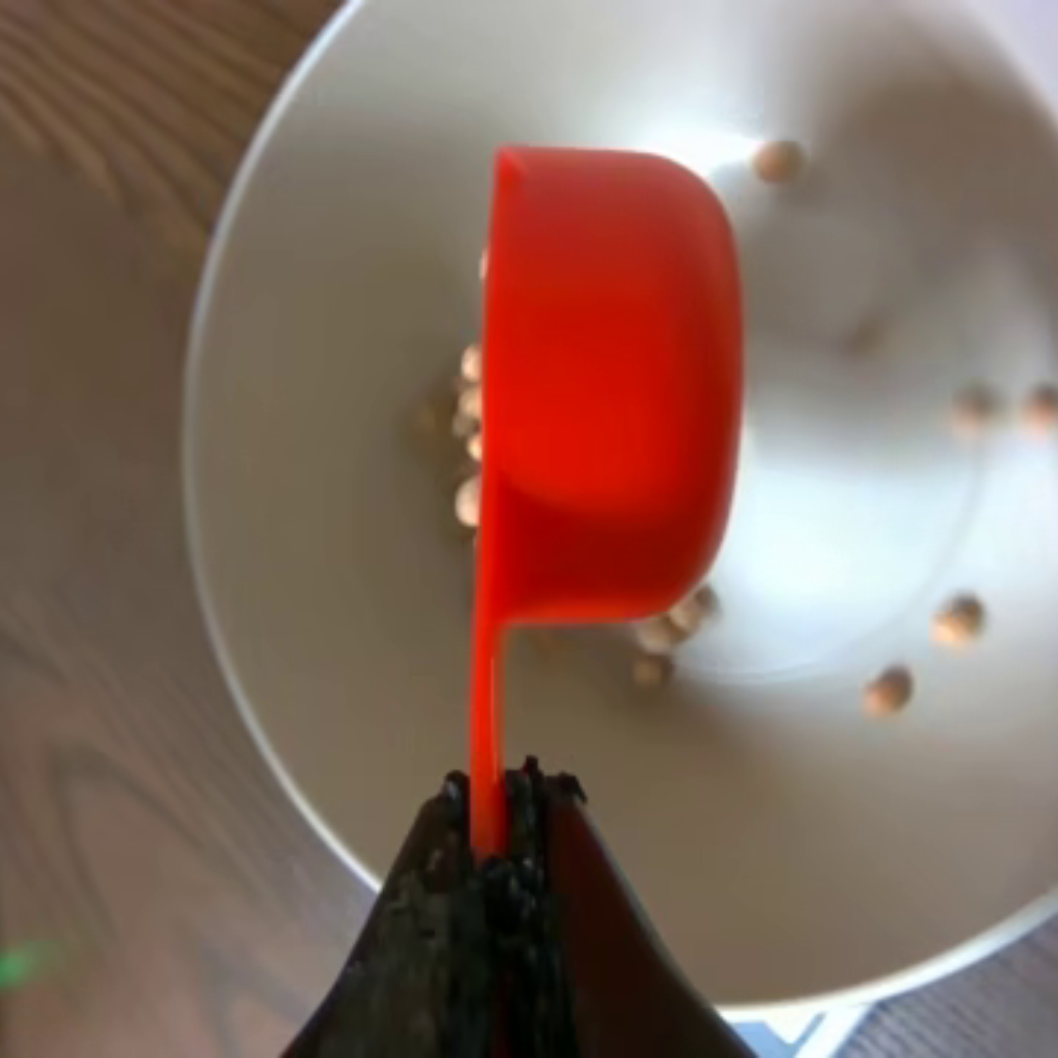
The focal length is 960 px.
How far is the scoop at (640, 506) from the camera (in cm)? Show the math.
Actual size ≈ 2.7 cm
Endpoints: (483, 501), (727, 510)
Size in pixels = √((727 - 483)² + (510 - 501)²) = 244 px
Depth = focal length × actual size / size in pixels = 960 × 2.7 / 244 = 10.6 cm
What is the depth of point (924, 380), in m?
0.170
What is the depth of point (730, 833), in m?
0.162
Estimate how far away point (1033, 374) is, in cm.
15.5
